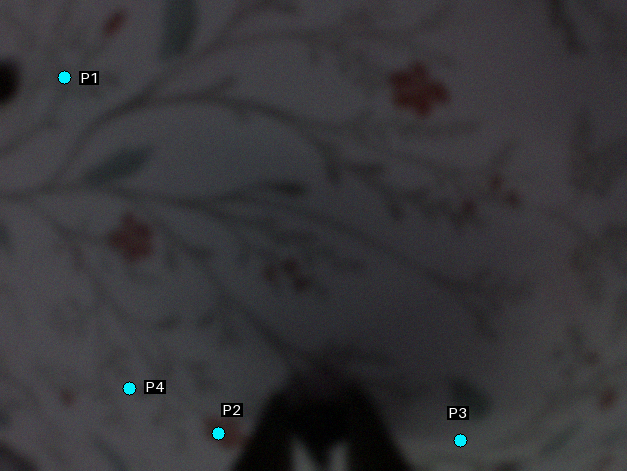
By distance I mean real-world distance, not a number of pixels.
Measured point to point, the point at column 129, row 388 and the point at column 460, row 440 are 0.12 metres apart.
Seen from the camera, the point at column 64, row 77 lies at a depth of 0.08 metres.
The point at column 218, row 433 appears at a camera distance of 0.10 metres.
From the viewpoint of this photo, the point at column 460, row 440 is 0.10 metres away.
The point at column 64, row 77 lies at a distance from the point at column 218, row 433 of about 0.13 metres.
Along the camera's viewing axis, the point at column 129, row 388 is 0.10 metres out.
